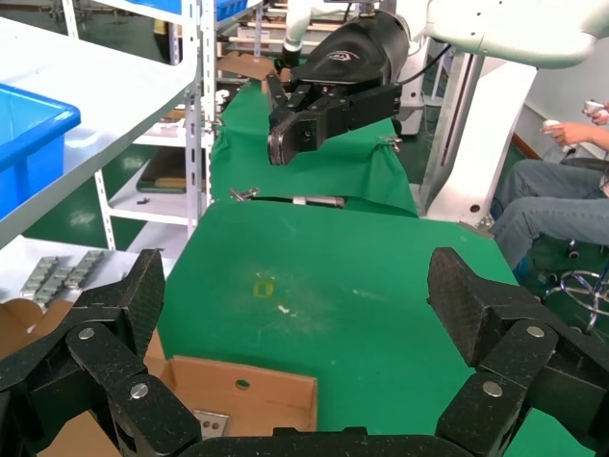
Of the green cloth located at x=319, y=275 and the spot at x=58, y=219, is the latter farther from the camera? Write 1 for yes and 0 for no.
1
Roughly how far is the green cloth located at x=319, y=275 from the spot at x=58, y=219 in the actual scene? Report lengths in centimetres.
202.0 centimetres
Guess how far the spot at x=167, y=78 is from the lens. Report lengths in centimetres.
60.4 centimetres
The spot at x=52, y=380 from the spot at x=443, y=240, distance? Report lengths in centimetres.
89.8 centimetres
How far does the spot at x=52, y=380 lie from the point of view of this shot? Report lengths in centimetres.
9.0 centimetres
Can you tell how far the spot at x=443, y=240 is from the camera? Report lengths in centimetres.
91.8 centimetres
